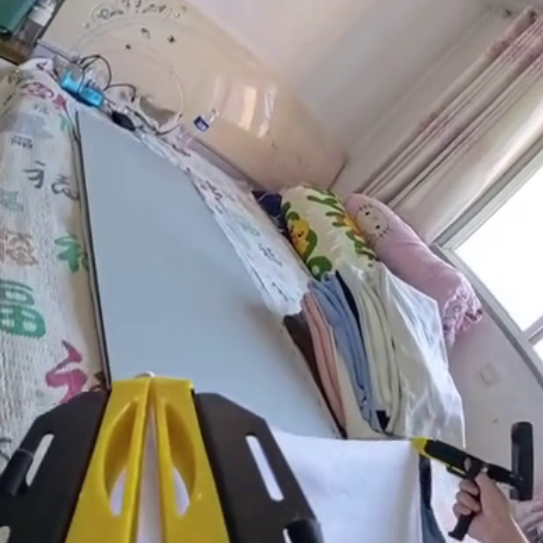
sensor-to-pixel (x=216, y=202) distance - 174 cm
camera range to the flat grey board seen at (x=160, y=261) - 78 cm
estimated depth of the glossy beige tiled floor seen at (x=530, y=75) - Not visible
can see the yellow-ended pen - No
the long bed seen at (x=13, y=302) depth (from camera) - 41 cm
